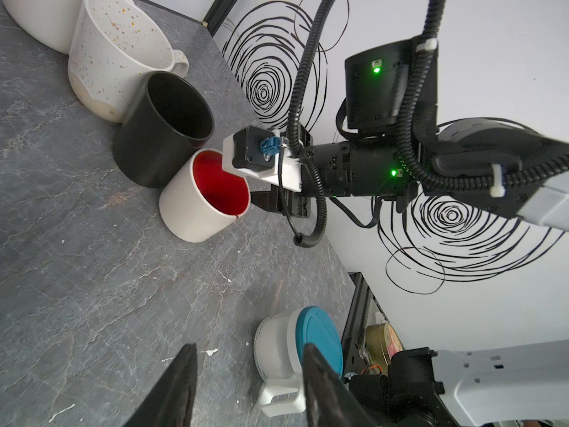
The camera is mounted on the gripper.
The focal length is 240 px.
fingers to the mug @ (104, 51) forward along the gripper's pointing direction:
20.2 cm
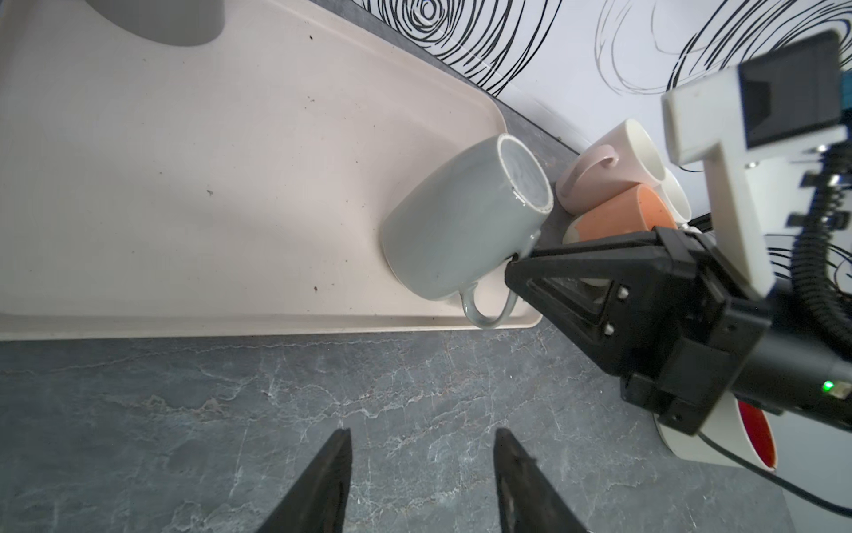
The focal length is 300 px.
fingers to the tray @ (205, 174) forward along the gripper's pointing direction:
13.1 cm
